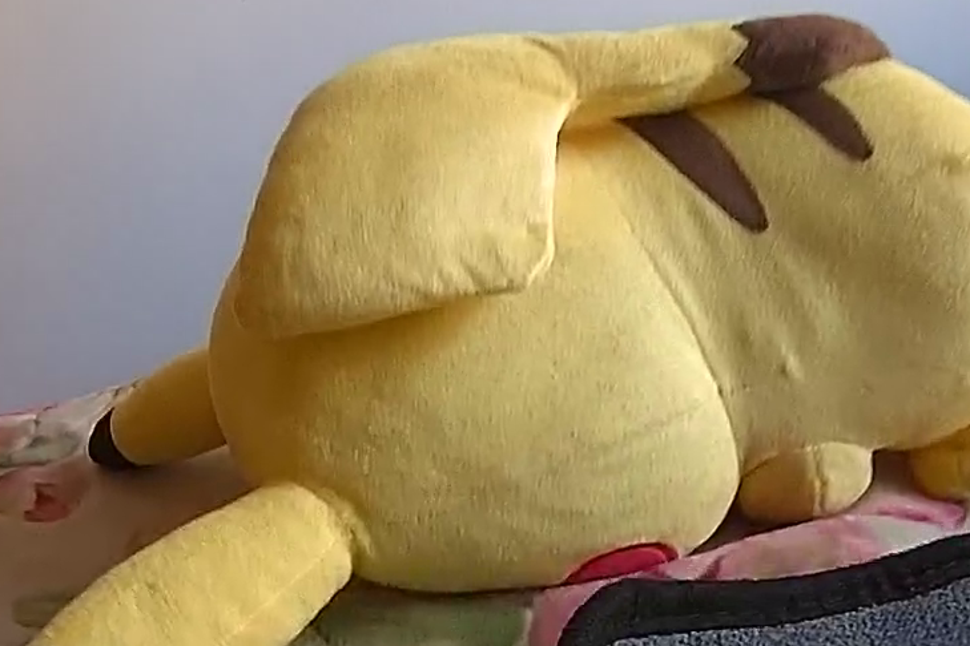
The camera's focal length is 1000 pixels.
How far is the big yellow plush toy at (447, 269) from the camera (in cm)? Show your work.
True span ≈ 21.6 cm
Opposite edges: (379, 56), (548, 584)
Apparent span = √((548 - 379)² + (584 - 56)²) = 554 px
Distance = focal length · true span / apparent span = 1000 · 21.6 / 554 = 39.0 cm
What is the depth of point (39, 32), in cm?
113.9
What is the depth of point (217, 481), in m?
0.505
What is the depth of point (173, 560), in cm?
31.9
